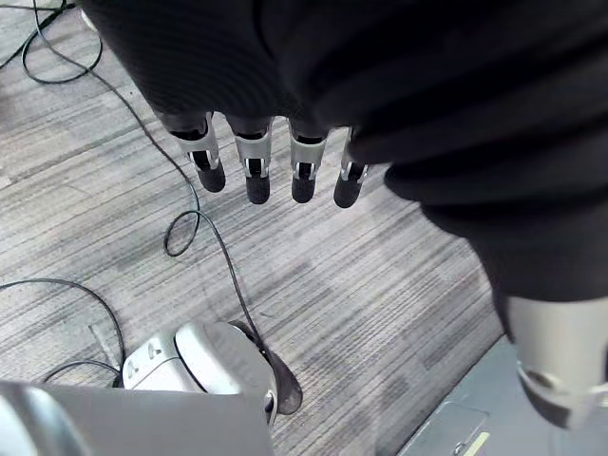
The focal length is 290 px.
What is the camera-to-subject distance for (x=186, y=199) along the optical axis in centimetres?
54.6

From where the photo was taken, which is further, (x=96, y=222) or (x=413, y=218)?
(x=413, y=218)

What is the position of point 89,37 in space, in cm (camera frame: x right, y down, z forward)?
(-45.8, -41.3, 58.9)

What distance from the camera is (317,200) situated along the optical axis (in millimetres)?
598

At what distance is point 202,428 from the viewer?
0.626 feet

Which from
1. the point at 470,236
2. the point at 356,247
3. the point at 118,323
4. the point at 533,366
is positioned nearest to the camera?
the point at 470,236

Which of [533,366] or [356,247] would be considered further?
[356,247]

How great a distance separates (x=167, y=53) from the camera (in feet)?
0.225

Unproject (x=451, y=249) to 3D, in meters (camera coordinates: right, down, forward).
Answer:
(0.302, 0.026, 0.619)

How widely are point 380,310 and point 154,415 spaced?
17.77 inches

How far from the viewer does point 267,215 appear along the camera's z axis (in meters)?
0.570

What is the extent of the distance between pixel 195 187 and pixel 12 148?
319 mm

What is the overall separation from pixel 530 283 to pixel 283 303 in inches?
18.74

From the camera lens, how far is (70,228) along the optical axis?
1.624ft

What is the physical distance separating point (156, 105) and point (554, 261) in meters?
0.122

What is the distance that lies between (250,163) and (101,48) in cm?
67.7

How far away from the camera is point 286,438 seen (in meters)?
0.481

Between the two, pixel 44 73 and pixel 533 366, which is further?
pixel 44 73

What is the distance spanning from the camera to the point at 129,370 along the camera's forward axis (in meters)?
0.273

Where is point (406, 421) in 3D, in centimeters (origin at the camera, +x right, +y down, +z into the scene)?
(16.8, 32.7, 51.2)

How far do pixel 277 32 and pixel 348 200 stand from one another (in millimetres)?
118

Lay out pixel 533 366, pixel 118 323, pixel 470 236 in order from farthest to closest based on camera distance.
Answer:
pixel 118 323, pixel 533 366, pixel 470 236

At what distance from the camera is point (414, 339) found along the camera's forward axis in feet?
1.812
